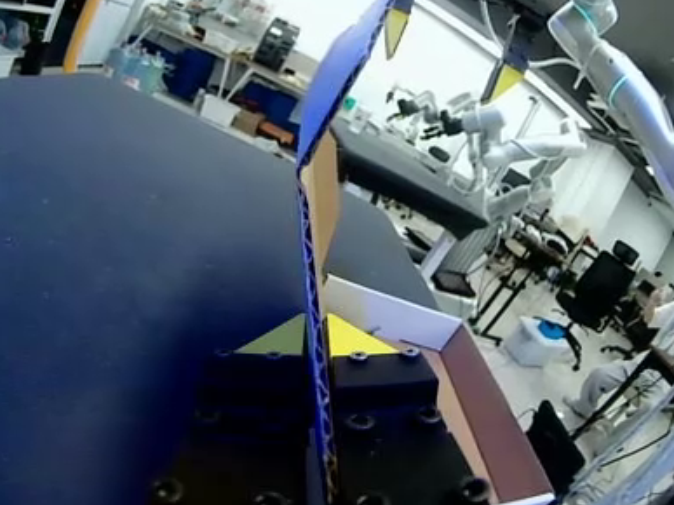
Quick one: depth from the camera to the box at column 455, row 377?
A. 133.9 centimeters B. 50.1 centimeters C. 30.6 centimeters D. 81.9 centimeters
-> C
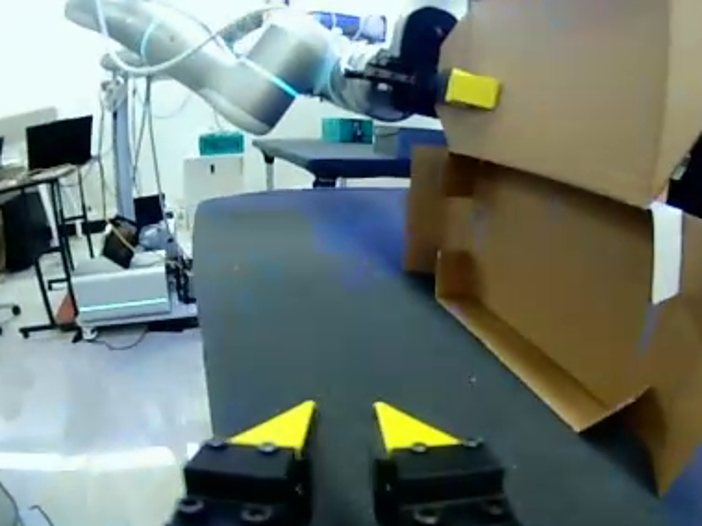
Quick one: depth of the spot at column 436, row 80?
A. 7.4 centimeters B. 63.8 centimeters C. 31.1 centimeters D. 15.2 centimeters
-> C
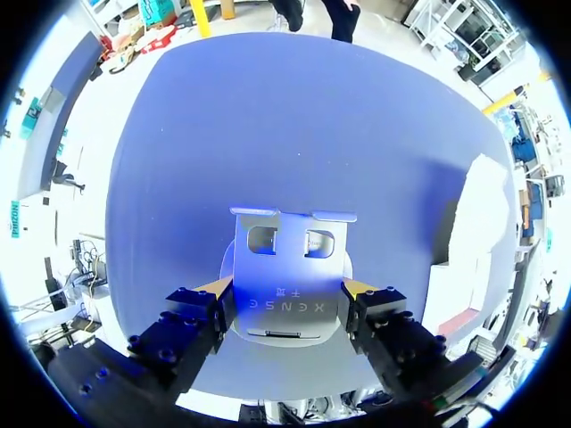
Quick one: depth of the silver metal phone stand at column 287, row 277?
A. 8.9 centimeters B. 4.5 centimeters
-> A
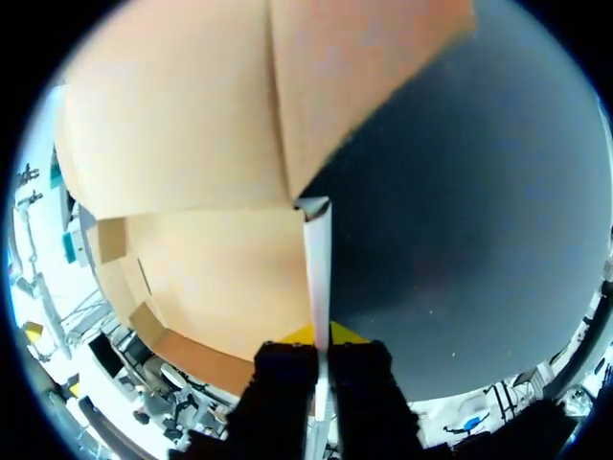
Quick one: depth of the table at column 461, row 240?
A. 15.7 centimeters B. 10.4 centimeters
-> B
